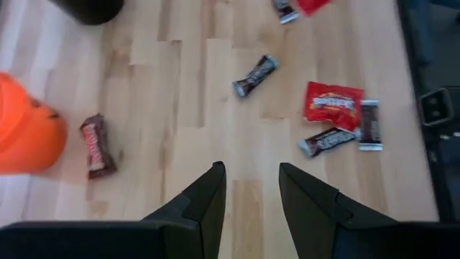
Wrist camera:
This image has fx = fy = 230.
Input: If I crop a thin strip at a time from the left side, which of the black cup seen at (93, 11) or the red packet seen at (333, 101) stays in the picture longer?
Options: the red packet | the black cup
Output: the red packet
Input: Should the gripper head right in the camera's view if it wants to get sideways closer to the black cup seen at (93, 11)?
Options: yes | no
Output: no
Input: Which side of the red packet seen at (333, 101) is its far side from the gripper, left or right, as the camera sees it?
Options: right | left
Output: right
